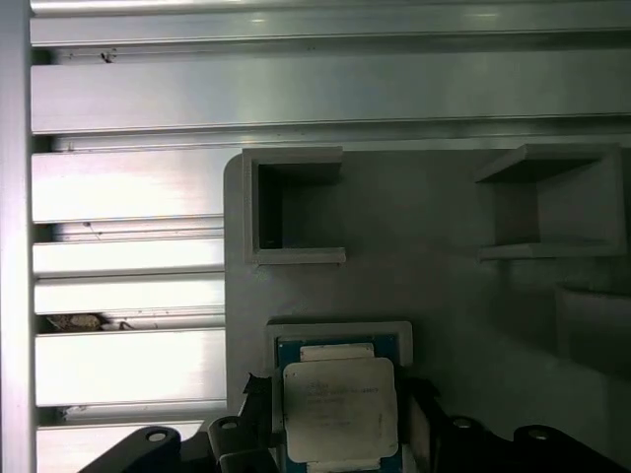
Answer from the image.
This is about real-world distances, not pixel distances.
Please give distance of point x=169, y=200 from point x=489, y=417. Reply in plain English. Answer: Approximately 6.5 inches.
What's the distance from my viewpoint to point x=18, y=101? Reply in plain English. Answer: I'd estimate 6.8 inches.
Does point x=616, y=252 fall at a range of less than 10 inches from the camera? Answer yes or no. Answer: Yes.
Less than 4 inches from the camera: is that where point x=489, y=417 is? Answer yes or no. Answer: No.
